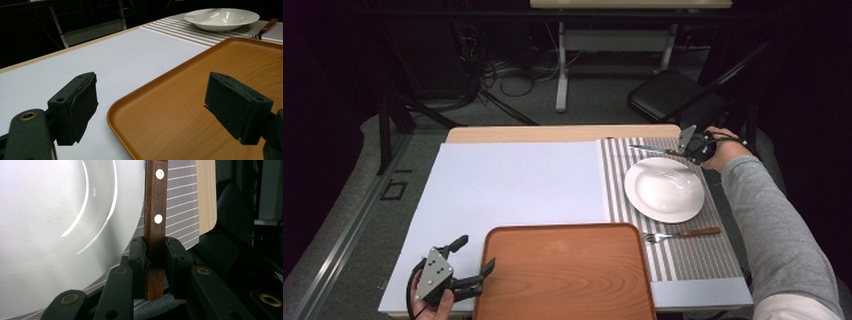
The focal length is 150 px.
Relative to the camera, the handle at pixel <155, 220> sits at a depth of 9.5 cm.
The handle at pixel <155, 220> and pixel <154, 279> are 3.9 cm apart.
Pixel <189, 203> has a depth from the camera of 22.8 cm.
